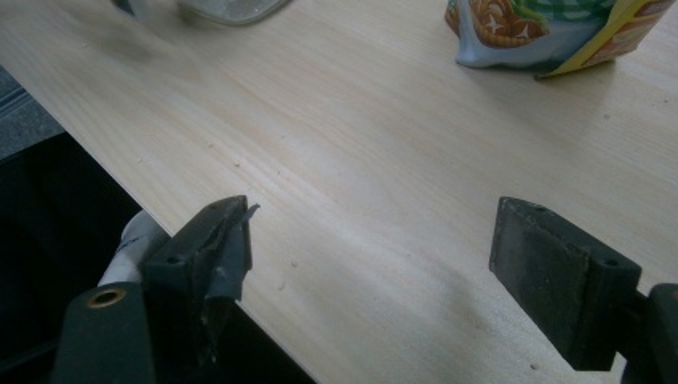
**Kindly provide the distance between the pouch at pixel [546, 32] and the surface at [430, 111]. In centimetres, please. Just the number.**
5.3

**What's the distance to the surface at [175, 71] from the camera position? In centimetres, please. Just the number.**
18.8

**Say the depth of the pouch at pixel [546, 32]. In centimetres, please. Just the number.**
13.4

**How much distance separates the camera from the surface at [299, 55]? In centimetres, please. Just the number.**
18.7

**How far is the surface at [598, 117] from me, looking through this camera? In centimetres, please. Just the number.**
15.4

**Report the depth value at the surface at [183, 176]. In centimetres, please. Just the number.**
15.5

